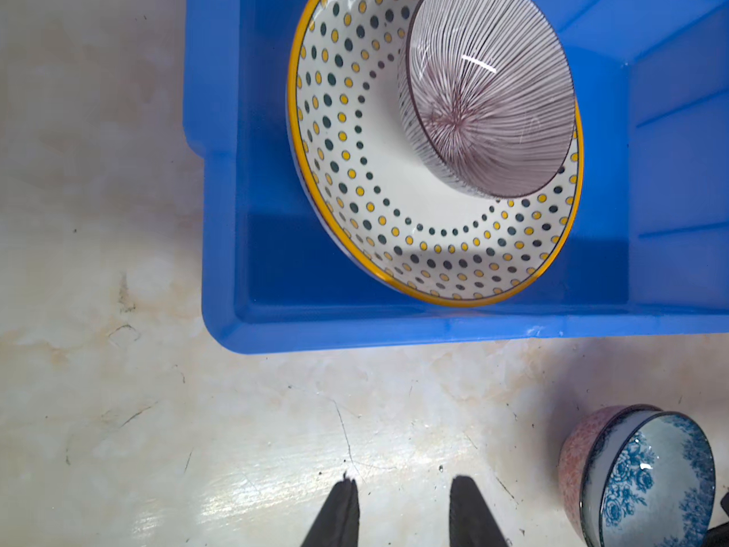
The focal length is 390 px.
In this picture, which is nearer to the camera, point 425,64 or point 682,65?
point 425,64

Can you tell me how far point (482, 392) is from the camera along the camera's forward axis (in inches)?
11.80

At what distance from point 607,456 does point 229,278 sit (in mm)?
263

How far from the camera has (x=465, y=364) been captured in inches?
11.67

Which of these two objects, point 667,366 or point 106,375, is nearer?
point 106,375

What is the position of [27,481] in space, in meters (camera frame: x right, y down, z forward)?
(-0.179, 0.104, 0.221)

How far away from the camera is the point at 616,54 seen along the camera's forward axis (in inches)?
13.39

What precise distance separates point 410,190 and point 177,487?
8.71 inches

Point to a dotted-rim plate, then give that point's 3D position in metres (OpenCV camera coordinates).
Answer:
(380,194), at (0.012, -0.045, 0.241)

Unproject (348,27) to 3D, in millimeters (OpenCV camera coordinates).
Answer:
(-8, -135, 233)

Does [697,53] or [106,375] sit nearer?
[106,375]

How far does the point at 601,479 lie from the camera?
0.797 ft

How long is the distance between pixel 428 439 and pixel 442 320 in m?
0.139

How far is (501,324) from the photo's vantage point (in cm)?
19.3

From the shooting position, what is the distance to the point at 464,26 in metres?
0.226

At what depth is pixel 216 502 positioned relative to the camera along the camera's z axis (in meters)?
0.245

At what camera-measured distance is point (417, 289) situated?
218mm

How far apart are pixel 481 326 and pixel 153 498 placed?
0.213 meters

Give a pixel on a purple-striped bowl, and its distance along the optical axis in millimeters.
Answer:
[487,93], 250 millimeters
